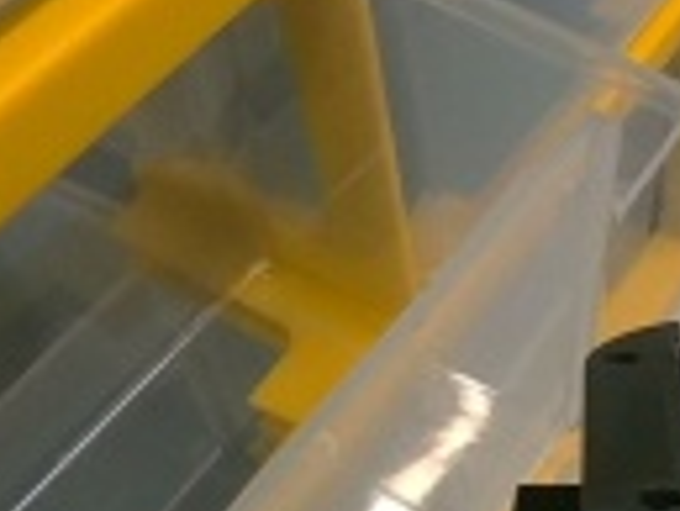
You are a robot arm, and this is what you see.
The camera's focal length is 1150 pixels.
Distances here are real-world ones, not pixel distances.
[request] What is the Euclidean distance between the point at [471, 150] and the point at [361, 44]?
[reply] 2.1 cm
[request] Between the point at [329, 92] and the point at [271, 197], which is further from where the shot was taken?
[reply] The point at [271, 197]
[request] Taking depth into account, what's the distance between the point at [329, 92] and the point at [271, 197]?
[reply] 3.3 cm
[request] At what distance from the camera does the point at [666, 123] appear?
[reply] 13.1 cm
